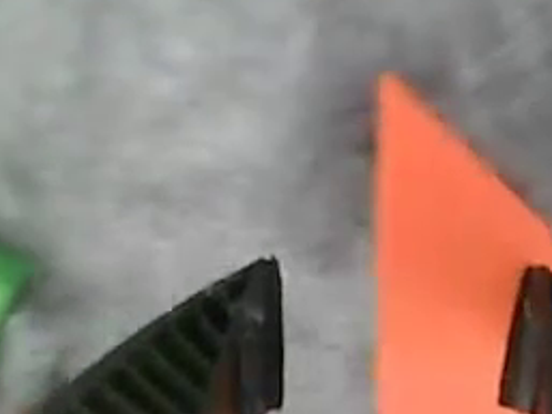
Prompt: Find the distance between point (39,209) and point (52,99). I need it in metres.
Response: 0.016

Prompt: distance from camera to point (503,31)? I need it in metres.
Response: 0.120

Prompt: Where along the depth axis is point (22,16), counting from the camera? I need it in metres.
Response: 0.122

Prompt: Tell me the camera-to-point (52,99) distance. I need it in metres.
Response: 0.126

